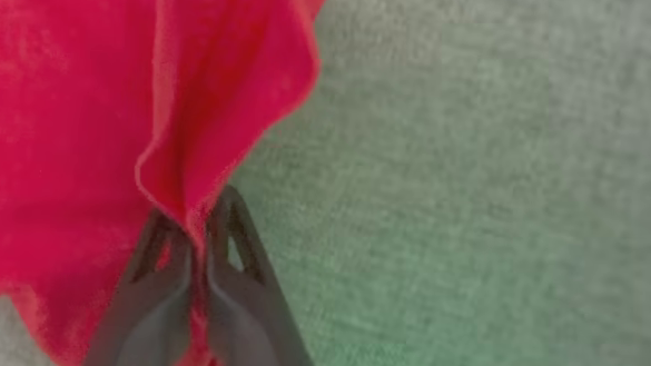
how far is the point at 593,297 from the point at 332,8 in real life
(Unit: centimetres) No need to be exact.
Estimated: 7cm.
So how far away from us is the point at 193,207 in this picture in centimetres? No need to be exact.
The point at 193,207 sits about 8cm away.
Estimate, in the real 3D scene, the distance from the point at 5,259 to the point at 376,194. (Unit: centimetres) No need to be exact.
Roughly 7cm.
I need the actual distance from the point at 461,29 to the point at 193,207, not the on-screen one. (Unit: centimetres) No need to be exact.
About 6cm, straight-line.
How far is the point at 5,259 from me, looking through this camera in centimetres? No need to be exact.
Close to 9cm.
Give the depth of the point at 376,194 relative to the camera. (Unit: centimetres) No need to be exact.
Looks like 10cm.
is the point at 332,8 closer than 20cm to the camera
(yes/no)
Yes.
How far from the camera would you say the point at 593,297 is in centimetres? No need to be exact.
The camera is 11cm from the point at 593,297.
